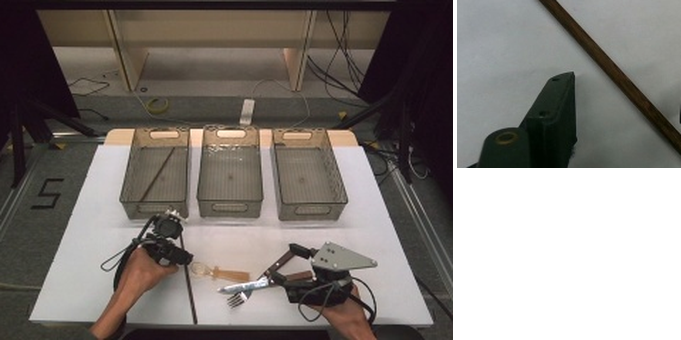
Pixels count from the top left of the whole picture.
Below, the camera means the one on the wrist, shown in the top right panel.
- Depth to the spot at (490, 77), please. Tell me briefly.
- Depth: 11.4 cm.
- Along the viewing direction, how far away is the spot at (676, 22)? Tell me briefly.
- Depth: 11.1 cm.
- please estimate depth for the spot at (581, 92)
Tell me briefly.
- Its depth is about 11.2 cm.
